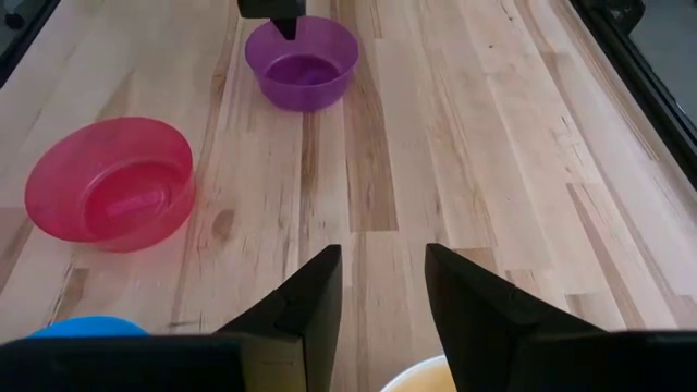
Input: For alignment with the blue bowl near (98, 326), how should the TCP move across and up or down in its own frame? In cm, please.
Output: left: 17.0 centimetres; down: 9.4 centimetres
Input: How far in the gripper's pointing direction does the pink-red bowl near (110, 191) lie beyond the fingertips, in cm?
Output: 19.8 centimetres
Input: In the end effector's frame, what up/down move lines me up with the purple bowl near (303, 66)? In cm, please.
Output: up: 5.5 centimetres
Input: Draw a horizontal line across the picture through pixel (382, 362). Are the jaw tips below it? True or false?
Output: false
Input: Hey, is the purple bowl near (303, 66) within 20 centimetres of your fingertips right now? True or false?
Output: false
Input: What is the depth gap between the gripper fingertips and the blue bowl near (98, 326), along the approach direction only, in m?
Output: 0.079 metres
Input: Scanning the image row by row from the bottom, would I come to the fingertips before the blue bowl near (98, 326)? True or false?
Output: false
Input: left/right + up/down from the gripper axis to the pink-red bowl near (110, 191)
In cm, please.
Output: left: 23.0 centimetres; down: 4.7 centimetres
